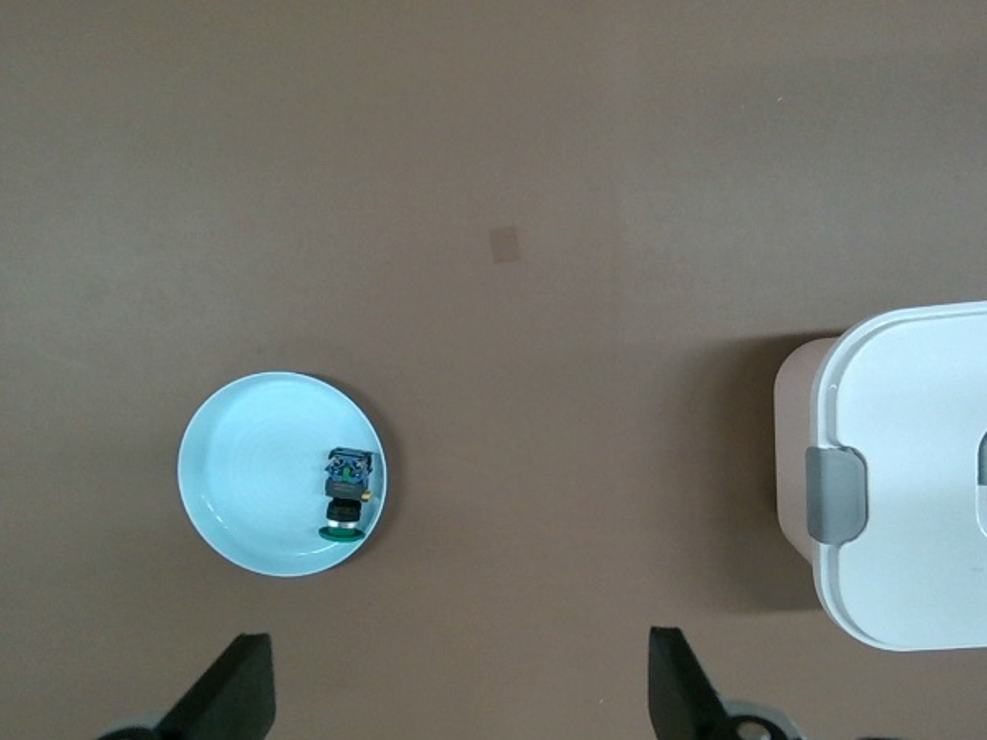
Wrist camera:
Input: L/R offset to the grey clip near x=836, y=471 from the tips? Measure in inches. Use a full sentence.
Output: Measured sideways from the fingers, the position of the grey clip near x=836, y=471 is 9.0 in to the right.
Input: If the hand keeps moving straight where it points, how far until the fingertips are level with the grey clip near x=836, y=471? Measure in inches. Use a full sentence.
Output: Looking down the gripper's axis, the fingertips are behind the grey clip near x=836, y=471 by 9.9 in.
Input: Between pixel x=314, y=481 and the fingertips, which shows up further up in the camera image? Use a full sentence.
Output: In the camera image, pixel x=314, y=481 appears further up.
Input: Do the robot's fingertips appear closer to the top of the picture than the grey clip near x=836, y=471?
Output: No.
